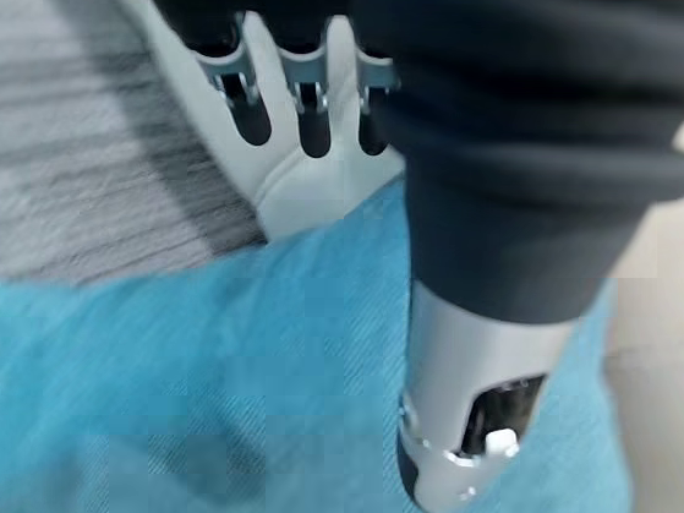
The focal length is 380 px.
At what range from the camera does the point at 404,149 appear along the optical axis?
0.205ft

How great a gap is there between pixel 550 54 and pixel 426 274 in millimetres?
39

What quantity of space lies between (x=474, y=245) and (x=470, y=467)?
57 millimetres

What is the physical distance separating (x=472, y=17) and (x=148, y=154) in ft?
2.178

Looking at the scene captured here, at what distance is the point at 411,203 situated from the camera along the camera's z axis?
2.73 inches

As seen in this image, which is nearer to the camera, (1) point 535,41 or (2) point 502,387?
(1) point 535,41

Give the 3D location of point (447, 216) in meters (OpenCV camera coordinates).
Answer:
(0.018, -0.007, 0.064)

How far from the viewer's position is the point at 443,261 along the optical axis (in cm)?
6.9

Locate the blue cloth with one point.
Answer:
(197, 418)

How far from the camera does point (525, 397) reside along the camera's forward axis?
7.7cm

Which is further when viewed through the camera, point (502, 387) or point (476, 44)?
point (502, 387)

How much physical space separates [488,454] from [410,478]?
24mm

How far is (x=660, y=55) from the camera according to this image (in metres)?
0.044

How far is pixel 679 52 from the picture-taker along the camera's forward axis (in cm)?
4.3

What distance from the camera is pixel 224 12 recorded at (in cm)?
9.1

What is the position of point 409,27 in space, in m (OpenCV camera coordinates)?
(0.009, -0.030, 0.053)

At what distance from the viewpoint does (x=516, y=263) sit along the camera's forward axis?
6.2 cm
